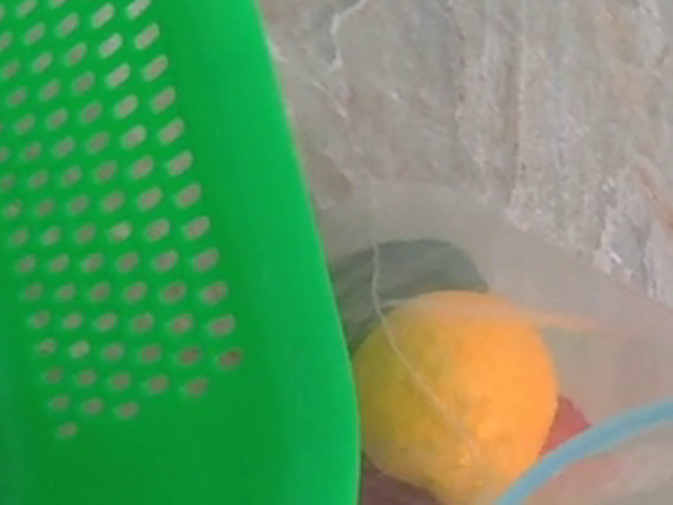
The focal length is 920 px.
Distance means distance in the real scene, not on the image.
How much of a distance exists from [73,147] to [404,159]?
174 mm

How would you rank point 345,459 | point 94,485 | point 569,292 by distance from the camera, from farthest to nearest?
point 569,292, point 94,485, point 345,459

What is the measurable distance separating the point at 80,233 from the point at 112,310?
0.021 meters

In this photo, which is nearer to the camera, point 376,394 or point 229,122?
point 229,122

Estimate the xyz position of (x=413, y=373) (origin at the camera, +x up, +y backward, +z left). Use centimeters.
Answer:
(-3.2, -24.0, -2.0)

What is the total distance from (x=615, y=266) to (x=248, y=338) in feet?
0.983

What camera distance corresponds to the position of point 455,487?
9.30 inches

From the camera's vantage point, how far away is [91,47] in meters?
0.217

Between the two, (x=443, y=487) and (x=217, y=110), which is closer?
(x=217, y=110)

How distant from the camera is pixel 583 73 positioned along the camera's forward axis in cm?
47.9

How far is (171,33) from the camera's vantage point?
0.202 metres

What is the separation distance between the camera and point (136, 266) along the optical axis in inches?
8.32

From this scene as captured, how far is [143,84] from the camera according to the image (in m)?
0.207

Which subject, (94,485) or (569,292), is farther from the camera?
(569,292)

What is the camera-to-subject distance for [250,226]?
7.58 inches

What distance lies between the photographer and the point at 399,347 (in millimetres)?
244

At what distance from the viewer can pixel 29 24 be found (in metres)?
0.229

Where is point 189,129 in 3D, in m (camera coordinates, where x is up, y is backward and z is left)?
(0.026, -0.200, 0.031)

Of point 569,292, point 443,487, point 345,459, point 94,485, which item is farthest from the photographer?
point 569,292

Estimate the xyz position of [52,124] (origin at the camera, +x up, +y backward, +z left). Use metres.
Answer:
(0.030, -0.227, 0.068)

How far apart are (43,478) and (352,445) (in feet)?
0.294

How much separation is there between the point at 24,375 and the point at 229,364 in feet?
0.227

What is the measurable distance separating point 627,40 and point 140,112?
386mm
